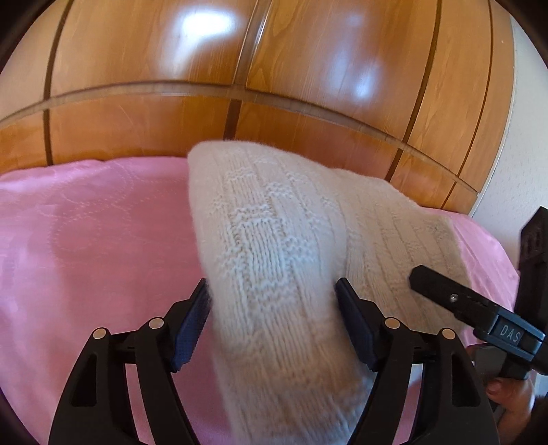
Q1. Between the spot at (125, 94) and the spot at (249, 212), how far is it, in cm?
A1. 29 cm

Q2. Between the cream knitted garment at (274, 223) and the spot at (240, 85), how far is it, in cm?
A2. 25 cm

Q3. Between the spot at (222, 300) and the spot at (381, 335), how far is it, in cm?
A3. 7 cm

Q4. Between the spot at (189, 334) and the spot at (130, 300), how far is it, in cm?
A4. 8 cm

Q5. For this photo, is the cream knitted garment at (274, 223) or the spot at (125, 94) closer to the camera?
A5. the cream knitted garment at (274, 223)

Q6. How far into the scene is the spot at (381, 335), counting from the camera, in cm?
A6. 7 cm

